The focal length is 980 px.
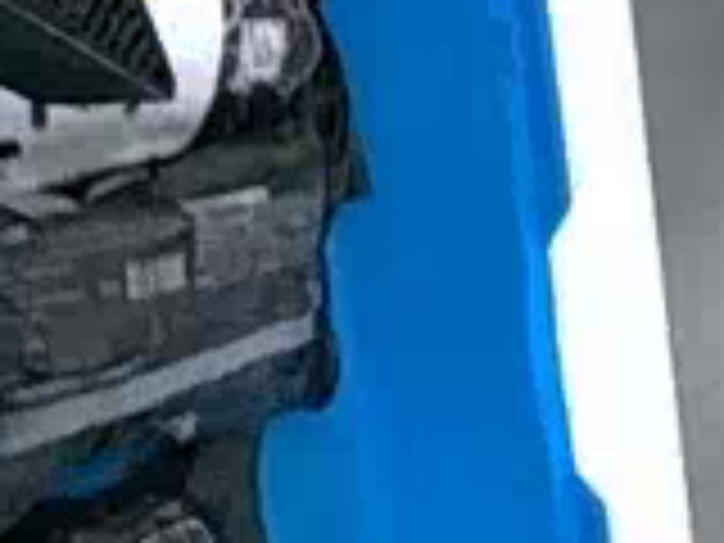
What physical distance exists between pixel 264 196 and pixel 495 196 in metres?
0.07

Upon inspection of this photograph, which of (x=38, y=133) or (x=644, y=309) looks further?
(x=644, y=309)

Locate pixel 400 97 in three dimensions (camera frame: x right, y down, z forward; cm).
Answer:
(1.2, -4.9, 28.4)

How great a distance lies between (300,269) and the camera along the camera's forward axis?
0.26 m

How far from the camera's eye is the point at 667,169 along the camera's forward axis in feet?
6.51

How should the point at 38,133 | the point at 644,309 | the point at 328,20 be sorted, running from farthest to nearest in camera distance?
1. the point at 644,309
2. the point at 328,20
3. the point at 38,133

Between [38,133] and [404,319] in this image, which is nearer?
[38,133]

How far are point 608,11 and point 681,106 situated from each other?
1.70 meters

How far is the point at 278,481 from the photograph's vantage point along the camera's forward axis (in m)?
0.30

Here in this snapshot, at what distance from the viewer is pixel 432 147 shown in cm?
28.3

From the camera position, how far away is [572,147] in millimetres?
412

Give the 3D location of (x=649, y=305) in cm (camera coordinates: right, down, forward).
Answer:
(13.8, 1.6, 45.5)

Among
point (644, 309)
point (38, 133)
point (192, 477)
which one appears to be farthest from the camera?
point (644, 309)

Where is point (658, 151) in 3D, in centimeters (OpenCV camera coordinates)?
(60.5, -24.6, 195.7)

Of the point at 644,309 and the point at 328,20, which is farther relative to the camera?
the point at 644,309

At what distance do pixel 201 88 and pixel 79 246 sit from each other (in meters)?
0.05

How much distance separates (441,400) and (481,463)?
2.3cm

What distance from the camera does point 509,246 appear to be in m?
0.28

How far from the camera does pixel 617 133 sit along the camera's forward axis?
438 mm

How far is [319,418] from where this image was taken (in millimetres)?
308

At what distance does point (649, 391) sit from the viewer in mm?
454

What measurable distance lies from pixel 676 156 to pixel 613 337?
1685mm

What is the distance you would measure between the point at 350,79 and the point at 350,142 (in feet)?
0.07
